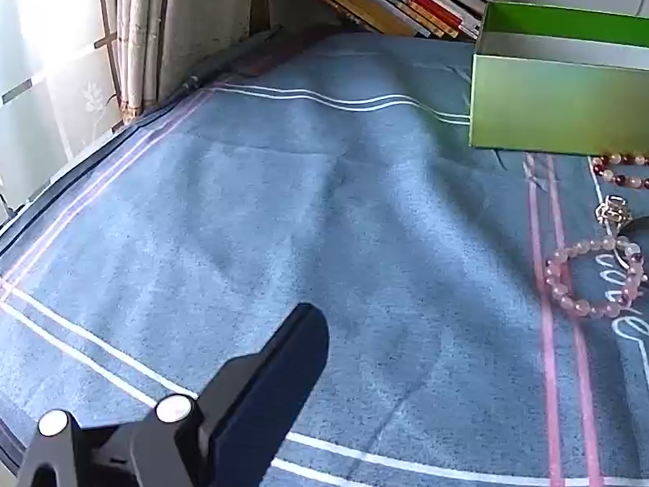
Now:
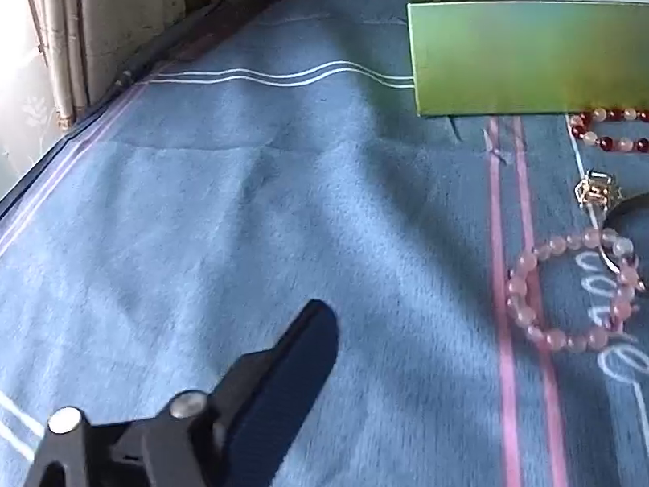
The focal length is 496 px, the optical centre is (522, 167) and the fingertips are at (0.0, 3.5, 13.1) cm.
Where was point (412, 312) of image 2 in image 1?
[474, 283]
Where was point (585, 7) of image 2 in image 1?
[612, 72]
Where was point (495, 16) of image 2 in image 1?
[542, 73]
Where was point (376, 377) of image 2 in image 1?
[447, 325]
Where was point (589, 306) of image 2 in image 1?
[605, 289]
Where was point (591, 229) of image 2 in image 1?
[608, 238]
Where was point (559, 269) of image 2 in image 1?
[584, 264]
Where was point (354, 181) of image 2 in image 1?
[422, 188]
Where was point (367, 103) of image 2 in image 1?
[428, 131]
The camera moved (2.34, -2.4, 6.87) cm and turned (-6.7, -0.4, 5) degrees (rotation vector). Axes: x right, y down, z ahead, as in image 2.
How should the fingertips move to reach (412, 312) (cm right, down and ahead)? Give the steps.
In image 1: (474, 283)
Lens distortion: small
With the camera's turn undone = (474, 283) rotated by (6.7, 0.4, -5) degrees = (486, 227)
Shift in y = 227 - 312 = -85 px
Pixels from centre = 227 - 167 = 60 px
Depth = (focal length × move down - pixels from centre × move ahead) / shift = (496 × (-2.4) - 60 × 6.87) / (-85) = (-1190.4 - 412.2) / (-85) = -1602.6 / (-85) = 18.9 cm
Right of the camera ≈ -4.4 cm
Down from the camera ≈ 5.8 cm
From the fingertips = (right, down, depth) - fingertips = (-4.4, 5.8, 18.9) - (0.0, 3.5, 13.1) = (-4.4, 2.3, 5.8) cm
Between the fingers? no
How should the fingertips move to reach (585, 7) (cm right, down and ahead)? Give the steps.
In image 1: (612, 72)
Lens distortion: small
With the camera's turn undone = (612, 72) rotated by (6.7, 0.4, -5) degrees = (607, 2)
Shift in x = 607 - 585 = 22 px
Pixels from centre = 607 - 522 = 85 px
Depth = (focal length × move right - pixels from centre × move ahead) / shift = (496 × 2.34 - 85 × 6.87) / 22 = (1160.64 - 583.95) / 22 = 576.69 / 22 = 26.2 cm
Right of the camera ≈ 3.4 cm
Down from the camera ≈ -8.8 cm
From the fingertips = (right, down, depth) - fingertips = (3.4, -8.8, 26.2) - (0.0, 3.5, 13.1) = (3.4, -12.3, 13.1) cm
Between the fingers? no
